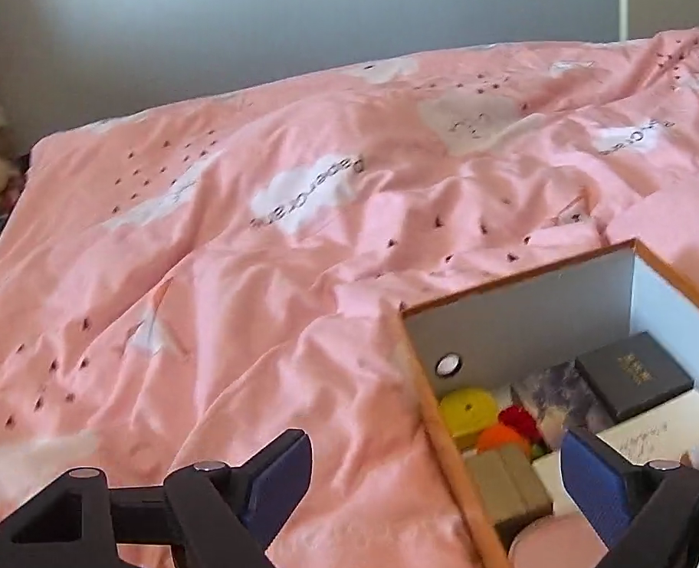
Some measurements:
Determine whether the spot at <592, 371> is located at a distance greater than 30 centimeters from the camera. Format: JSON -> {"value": true}
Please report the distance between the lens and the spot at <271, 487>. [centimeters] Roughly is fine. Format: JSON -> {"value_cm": 12}
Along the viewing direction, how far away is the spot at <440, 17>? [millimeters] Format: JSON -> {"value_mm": 1949}
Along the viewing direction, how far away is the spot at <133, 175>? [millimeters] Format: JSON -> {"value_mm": 946}
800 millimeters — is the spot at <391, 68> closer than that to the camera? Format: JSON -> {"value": false}
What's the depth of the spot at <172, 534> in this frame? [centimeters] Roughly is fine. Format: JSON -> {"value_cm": 9}
